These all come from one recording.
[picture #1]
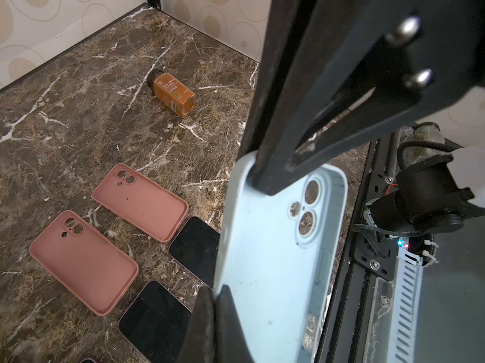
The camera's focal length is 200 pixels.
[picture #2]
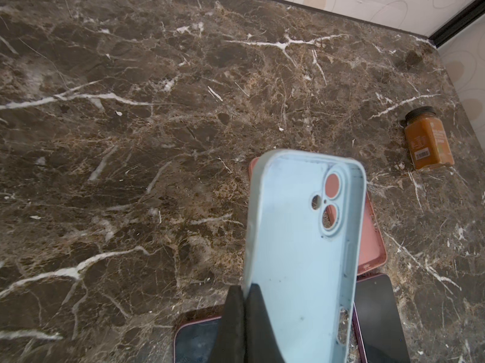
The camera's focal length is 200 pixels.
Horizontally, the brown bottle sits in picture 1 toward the left.
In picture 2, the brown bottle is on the right.
